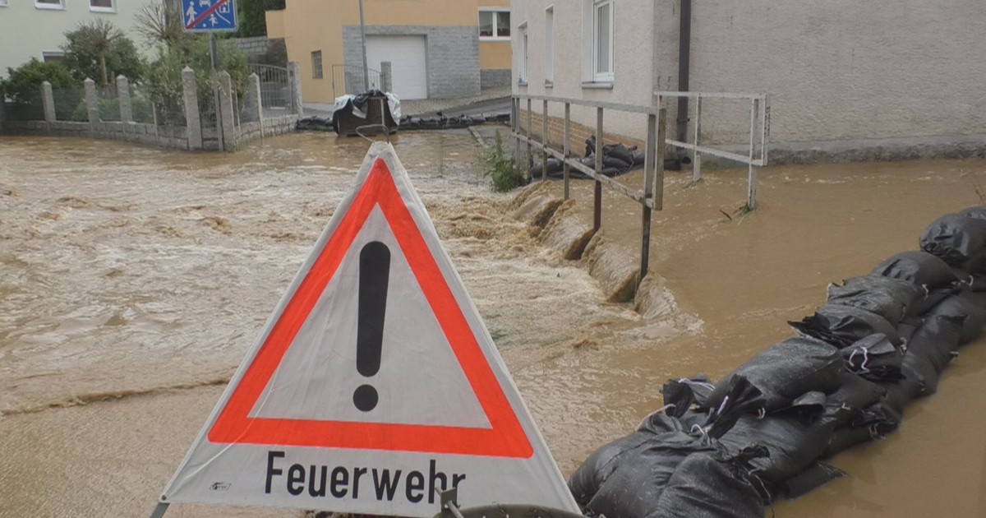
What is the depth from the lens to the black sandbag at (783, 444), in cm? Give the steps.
Edges: (715, 440), (831, 440)
True span across the view ≈ 37.9 cm
Span in pixels = 831 − 715 = 116 px
Focal length ≈ 820 px
Depth = focal length × true span / span in pixels = 820 × 37.9 / 116 = 267.9 cm
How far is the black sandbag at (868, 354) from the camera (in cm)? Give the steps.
Edges: (841, 352), (903, 352)
True span across the view ≈ 23.8 cm
Span in pixels = 903 − 841 = 62 px
Depth = focal length × true span / span in pixels = 820 × 23.8 / 62 = 314.8 cm
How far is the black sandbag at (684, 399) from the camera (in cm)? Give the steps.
Edges: (660, 390), (713, 390)
True span across the view ≈ 19.3 cm
Span in pixels = 713 − 660 = 53 px
Depth = focal length × true span / span in pixels = 820 × 19.3 / 53 = 298.6 cm
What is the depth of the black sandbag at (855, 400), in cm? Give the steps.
Edges: (869, 380), (836, 427)
True span across the view ≈ 20.3 cm
Span in pixels = √((869 − 836)² + (427 − 380)²) = 57 px
Depth = focal length × true span / span in pixels = 820 × 20.3 / 57 = 292.0 cm
